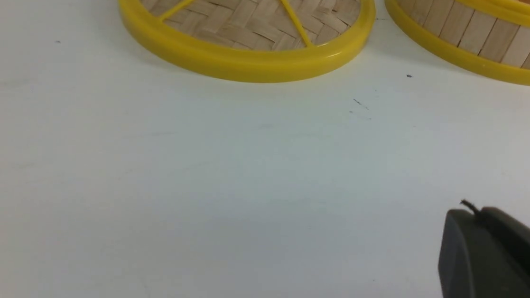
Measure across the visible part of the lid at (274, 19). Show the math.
Real span: about 20.3 cm
Edges: (123, 19), (374, 19)
Span in the image = 374 - 123 = 251 px
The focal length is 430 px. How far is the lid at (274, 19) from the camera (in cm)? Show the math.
Distance from the camera = focal length * real span / span in the image = 430 * 20.3 / 251 = 34.8 cm
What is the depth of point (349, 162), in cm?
27.2
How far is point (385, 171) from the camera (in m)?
0.272
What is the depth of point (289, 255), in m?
0.220
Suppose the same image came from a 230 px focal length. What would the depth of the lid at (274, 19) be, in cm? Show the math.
Distance from the camera = focal length * real span / span in the image = 230 * 20.3 / 251 = 18.6 cm
